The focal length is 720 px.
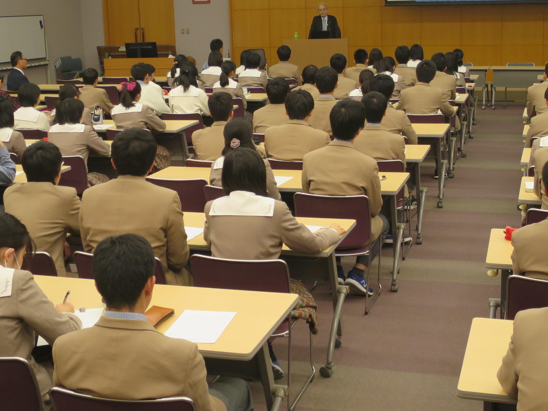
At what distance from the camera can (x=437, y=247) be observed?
5.40m

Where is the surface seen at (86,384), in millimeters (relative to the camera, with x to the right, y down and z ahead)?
(-512, 487, 2002)

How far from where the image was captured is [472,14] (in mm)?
12166

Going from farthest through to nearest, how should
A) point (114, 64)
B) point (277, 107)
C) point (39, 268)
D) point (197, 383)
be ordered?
point (114, 64) → point (277, 107) → point (39, 268) → point (197, 383)

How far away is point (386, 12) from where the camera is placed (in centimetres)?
1267

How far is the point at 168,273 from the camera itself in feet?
11.1

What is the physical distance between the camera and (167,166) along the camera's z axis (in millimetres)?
6951

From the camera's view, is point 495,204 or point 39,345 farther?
point 495,204

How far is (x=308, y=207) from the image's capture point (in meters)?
4.01

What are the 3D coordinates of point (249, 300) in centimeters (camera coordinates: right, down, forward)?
(-9, 36, 275)

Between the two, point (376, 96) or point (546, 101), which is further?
point (546, 101)

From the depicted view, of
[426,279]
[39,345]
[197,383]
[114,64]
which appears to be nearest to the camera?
[197,383]

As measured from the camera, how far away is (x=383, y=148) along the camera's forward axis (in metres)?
4.93

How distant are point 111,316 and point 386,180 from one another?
2.82m

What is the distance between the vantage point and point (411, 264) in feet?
16.7

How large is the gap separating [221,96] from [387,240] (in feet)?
5.50

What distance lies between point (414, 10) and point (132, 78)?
518 cm

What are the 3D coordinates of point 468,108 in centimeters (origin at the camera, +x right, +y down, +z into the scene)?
(259, -129, 945)

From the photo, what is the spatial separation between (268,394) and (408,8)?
35.8 ft

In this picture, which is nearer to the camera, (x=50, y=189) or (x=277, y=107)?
(x=50, y=189)

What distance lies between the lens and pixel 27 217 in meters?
3.60

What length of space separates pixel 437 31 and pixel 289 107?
8251 mm

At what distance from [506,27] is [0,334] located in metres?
11.4
